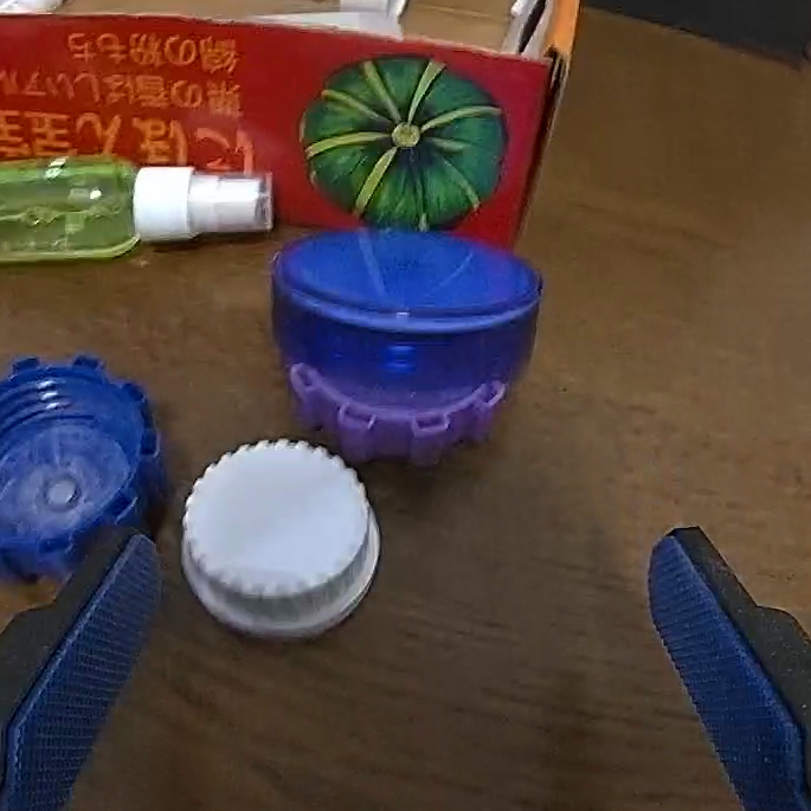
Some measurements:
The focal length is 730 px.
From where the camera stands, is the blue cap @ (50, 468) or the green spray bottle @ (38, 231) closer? The blue cap.
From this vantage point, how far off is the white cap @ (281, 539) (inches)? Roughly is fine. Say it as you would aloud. Five inches.
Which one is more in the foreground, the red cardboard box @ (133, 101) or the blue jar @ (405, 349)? The blue jar.
